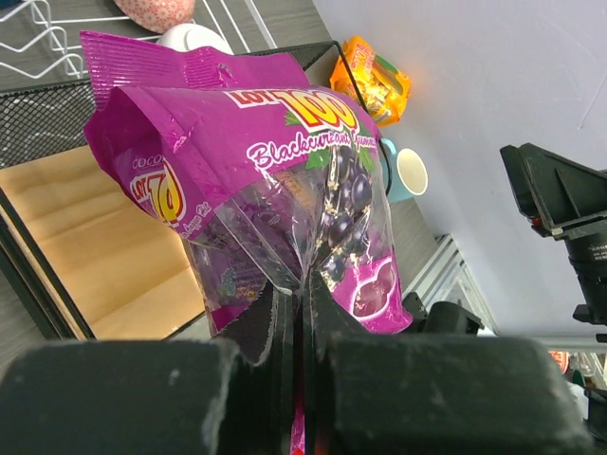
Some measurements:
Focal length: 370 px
1. distance from camera to the held purple bag at pixel 276,181?
about 13.2 centimetres
2. closest to cam between the point at 170,133 and the point at 81,290?
the point at 170,133
3. dist the point at 440,330 to the held purple bag at pixel 276,181?
about 50.7 centimetres
4. what is distance of the point at 440,330 to the camera
about 55.9 centimetres
